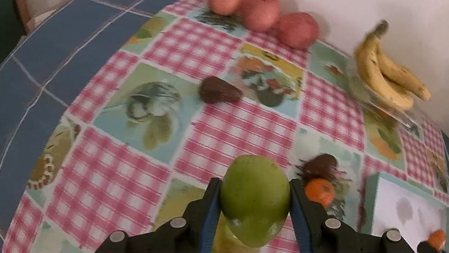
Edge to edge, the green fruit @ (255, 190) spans 3.5 centimeters.
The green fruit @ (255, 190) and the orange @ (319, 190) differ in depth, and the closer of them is the green fruit.
